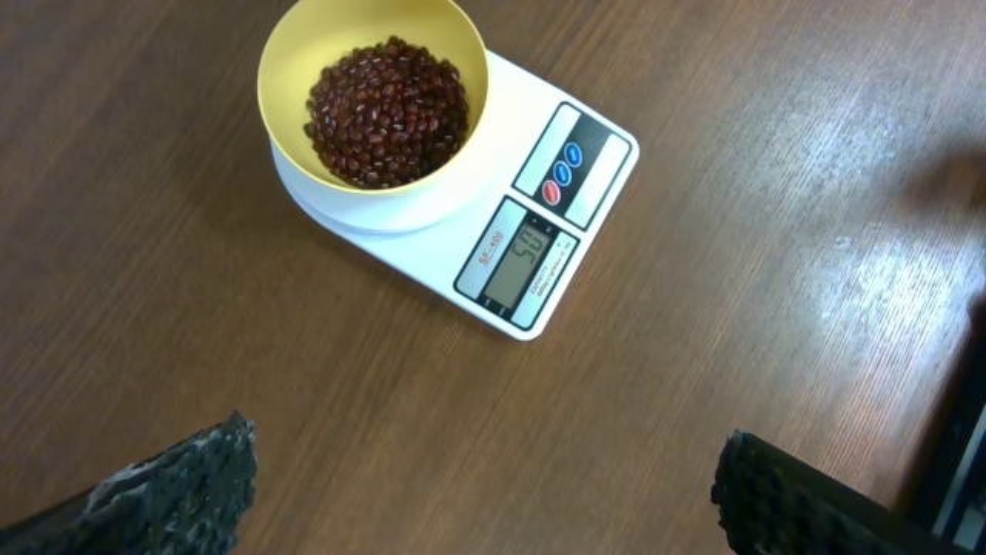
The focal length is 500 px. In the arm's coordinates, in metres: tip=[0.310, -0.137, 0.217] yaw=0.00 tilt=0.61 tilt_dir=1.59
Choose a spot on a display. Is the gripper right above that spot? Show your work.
Display: pixel (529, 245)
Where the gripper would land: (496, 384)
Gap right in the image ≈ 0.020 m
Gap up in the image ≈ 0.087 m
Image right, in the arm's axes = (cos(yaw), sin(yaw)) = (cos(0.00), sin(0.00)) = (1.000, 0.000)
Image up, in the arm's axes = (-sin(yaw), cos(yaw)) = (0.000, 1.000)
Move = gap right * image right + gap up * image up = 0.020 * (1.000, 0.000) + 0.087 * (0.000, 1.000) = (0.020, 0.087) m
Goal = tip + move = (0.310, -0.137) + (0.020, 0.087) = (0.330, -0.050) m
Length of the move = sqrt(0.020^2 + 0.087^2) = 0.089 m
Lined up (within 0.02 m)? 0.089 >= 0.02, so no
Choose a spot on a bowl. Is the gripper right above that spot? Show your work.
Bowl: pixel (327, 28)
Where the gripper would land: (496, 384)
Gap right in the image ≈ -0.096 m
Gap up in the image ≈ 0.200 m
Image right, in the arm's axes = (cos(yaw), sin(yaw)) = (cos(0.00), sin(0.00)) = (1.000, 0.000)
Image up, in the arm's axes = (-sin(yaw), cos(yaw)) = (0.000, 1.000)
Move = gap right * image right + gap up * image up = -0.096 * (1.000, 0.000) + 0.200 * (0.000, 1.000) = (-0.096, 0.200) m
Goal = tip + move = (0.310, -0.137) + (-0.096, 0.200) = (0.214, 0.063) m
Length of the move = sqrt((-0.096)^2 + 0.200^2) = 0.222 m
Lined up (within 0.02 m)? 0.222 >= 0.02, so no
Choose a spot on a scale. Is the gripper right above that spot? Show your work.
Scale: pixel (487, 236)
Where the gripper would land: (496, 384)
Gap right in the image ≈ -0.006 m
Gap up in the image ≈ 0.091 m
Image right, in the arm's axes = (cos(yaw), sin(yaw)) = (cos(0.00), sin(0.00)) = (1.000, 0.000)
Image up, in the arm's axes = (-sin(yaw), cos(yaw)) = (0.000, 1.000)
Move = gap right * image right + gap up * image up = -0.006 * (1.000, 0.000) + 0.091 * (0.000, 1.000) = (-0.006, 0.091) m
Goal = tip + move = (0.310, -0.137) + (-0.006, 0.091) = (0.304, -0.046) m
Length of the move = sqrt((-0.006)^2 + 0.091^2) = 0.091 m
Lined up (within 0.02 m)? 0.091 >= 0.02, so no
